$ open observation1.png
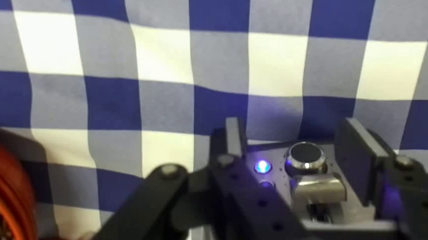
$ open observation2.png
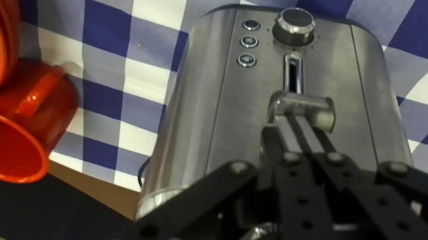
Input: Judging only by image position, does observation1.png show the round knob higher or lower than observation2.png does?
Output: lower
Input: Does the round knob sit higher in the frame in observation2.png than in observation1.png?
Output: yes
